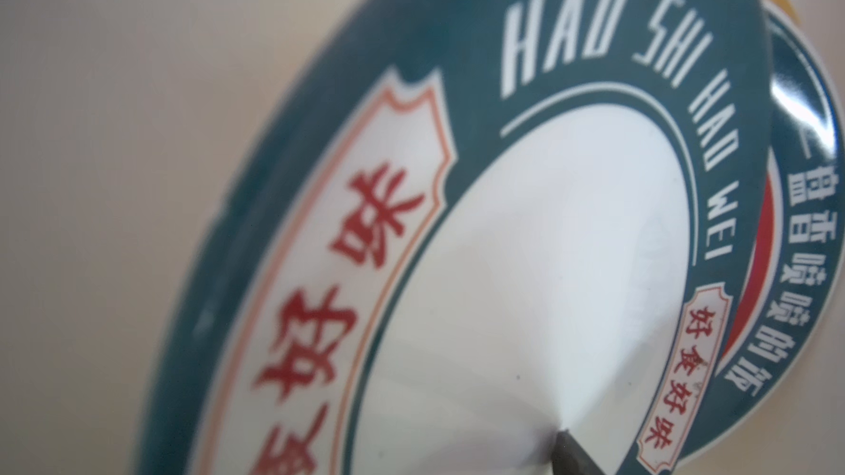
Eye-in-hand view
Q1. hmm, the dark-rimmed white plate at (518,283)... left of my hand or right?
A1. Right.

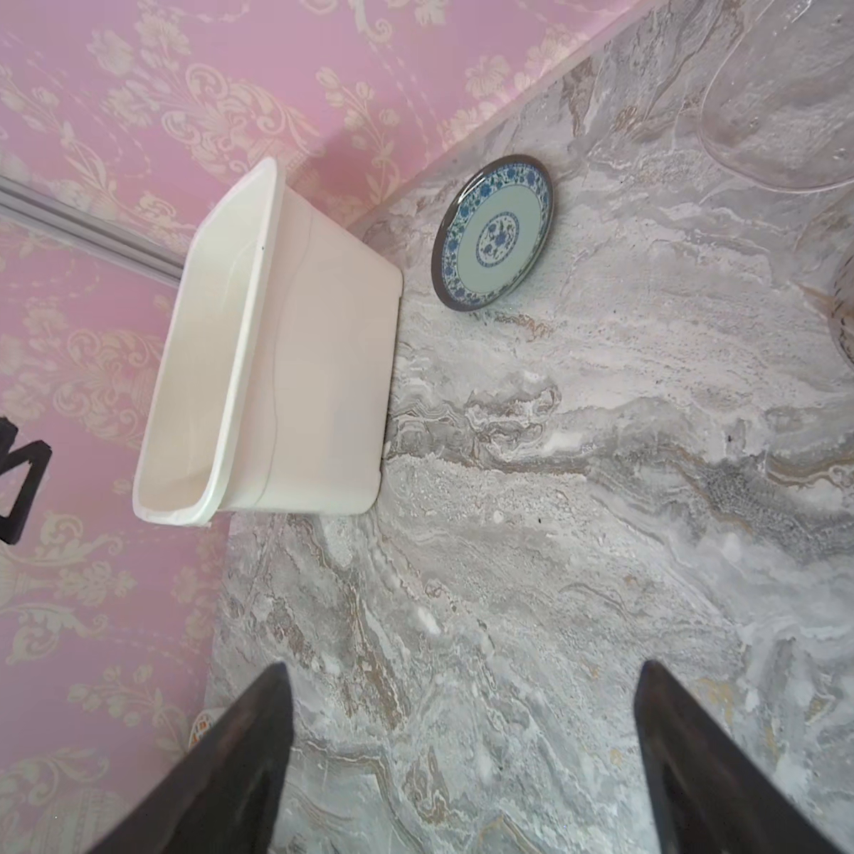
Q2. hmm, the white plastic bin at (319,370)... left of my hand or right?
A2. Left.

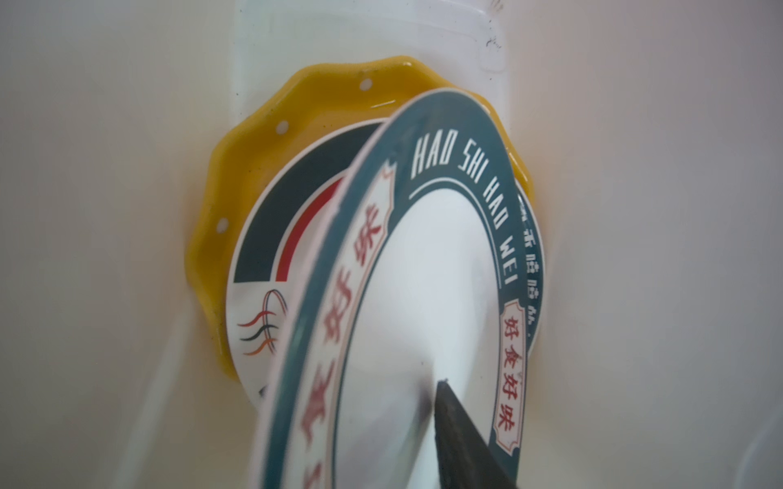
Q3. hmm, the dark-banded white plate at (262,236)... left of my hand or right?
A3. Left.

